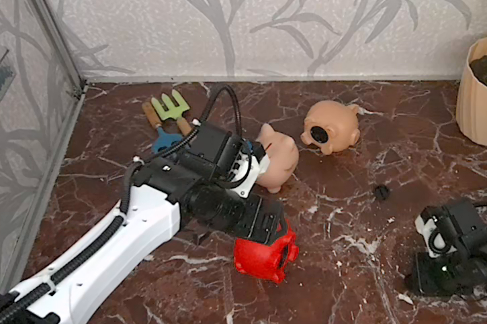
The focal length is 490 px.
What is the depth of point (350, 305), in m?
0.88
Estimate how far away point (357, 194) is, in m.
1.03
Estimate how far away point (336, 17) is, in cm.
113.6
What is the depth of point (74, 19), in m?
1.12
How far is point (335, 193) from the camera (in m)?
1.03
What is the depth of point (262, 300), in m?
0.89
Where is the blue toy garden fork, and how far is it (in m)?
(170, 143), 1.089 m
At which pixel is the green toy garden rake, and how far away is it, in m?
(179, 108), 1.158 m
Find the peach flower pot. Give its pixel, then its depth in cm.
(484, 113), 99.5 cm
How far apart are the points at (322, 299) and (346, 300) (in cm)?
4.2
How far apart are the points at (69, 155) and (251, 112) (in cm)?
41.5
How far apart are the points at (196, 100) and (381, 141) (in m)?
0.45
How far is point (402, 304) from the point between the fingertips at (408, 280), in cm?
4.3
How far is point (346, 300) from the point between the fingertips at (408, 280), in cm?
11.8
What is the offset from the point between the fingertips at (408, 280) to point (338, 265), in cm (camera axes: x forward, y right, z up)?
3.3, -12.2, 1.6
